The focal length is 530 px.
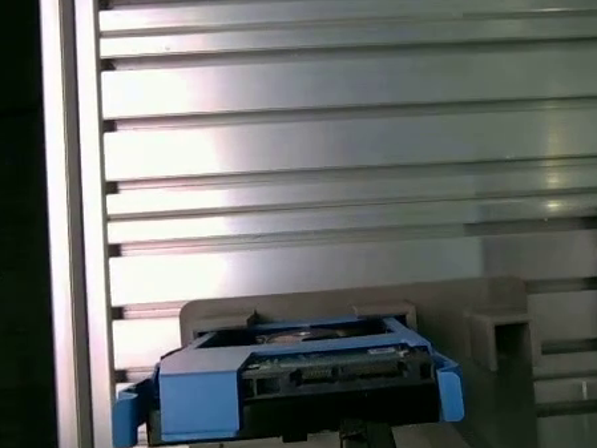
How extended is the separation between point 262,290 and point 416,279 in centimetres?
9.8

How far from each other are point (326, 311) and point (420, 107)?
0.145 m

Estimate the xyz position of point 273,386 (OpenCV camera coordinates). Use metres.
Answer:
(-0.009, 0.056, 0.180)

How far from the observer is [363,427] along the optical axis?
5.85 inches

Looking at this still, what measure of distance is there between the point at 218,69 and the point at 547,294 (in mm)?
256

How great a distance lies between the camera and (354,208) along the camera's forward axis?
0.336 metres

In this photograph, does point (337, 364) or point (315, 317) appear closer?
point (337, 364)

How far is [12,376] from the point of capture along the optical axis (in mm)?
1122

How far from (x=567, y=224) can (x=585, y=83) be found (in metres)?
0.094

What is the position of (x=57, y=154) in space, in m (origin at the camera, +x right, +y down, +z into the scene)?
(-0.152, -0.044, 0.343)

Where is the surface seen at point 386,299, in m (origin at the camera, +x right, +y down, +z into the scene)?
(0.055, 0.047, 0.326)

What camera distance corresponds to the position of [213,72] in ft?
1.127

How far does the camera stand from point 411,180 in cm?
33.5

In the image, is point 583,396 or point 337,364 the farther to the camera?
point 583,396

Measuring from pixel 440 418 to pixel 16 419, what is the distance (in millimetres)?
1185

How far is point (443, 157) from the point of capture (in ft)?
1.098

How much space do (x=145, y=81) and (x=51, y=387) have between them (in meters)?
0.973

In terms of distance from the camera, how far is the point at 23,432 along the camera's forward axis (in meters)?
1.112

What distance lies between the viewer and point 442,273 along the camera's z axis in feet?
1.083

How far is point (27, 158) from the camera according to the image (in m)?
1.146

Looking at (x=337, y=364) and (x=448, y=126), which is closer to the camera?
(x=337, y=364)
